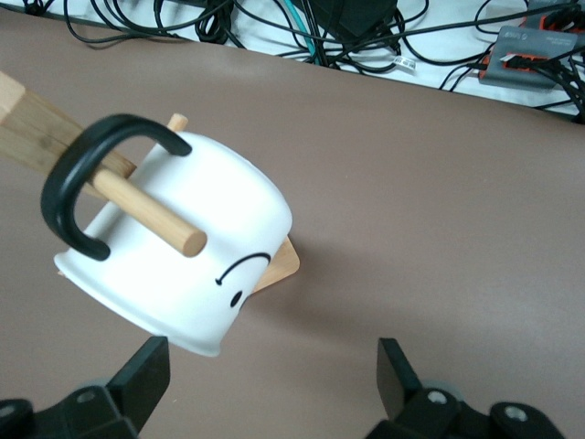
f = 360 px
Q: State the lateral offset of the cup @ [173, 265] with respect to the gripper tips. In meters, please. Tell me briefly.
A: 0.041 metres to the left, approximately.
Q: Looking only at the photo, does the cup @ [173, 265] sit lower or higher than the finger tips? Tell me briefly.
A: The cup @ [173, 265] is higher in the photo.
